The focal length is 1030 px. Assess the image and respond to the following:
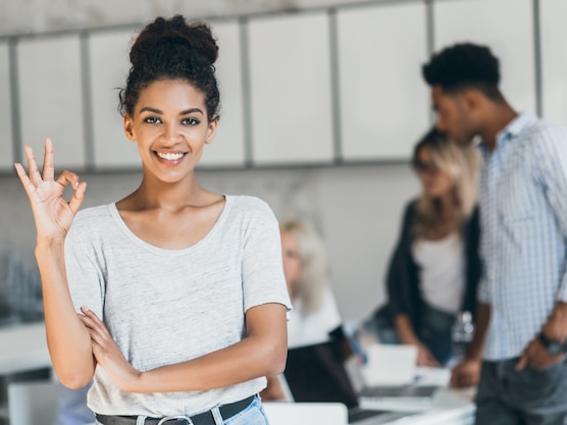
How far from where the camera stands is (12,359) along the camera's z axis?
130 inches

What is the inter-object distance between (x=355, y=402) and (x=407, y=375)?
16.0 inches

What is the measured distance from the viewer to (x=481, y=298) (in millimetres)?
2858

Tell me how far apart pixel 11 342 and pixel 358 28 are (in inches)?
99.6

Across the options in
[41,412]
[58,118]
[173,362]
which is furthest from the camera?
[58,118]

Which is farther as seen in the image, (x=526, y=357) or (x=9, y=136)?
(x=9, y=136)

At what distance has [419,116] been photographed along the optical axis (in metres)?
5.15

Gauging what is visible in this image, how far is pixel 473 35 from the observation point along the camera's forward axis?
4.99 m

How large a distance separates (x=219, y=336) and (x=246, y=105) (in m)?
4.14

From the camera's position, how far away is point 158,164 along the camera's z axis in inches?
57.6

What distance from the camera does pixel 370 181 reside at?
5580 mm

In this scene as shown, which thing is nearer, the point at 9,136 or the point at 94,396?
the point at 94,396

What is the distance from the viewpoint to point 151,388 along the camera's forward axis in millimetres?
1392

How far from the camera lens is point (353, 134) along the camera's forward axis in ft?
17.5

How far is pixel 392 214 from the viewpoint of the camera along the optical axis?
5537 mm

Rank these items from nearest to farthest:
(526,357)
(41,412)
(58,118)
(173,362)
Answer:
(173,362) → (526,357) → (41,412) → (58,118)

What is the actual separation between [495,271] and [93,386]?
137cm

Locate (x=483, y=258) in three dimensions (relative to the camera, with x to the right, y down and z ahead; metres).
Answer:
(0.52, 0.12, 2.70)

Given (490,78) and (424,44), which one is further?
(424,44)

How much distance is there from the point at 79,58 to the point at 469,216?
9.25 feet

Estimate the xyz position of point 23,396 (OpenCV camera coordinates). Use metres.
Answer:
(-0.77, 0.54, 3.04)

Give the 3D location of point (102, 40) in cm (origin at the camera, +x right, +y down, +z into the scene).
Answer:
(-103, -99, 590)

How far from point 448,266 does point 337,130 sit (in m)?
1.44
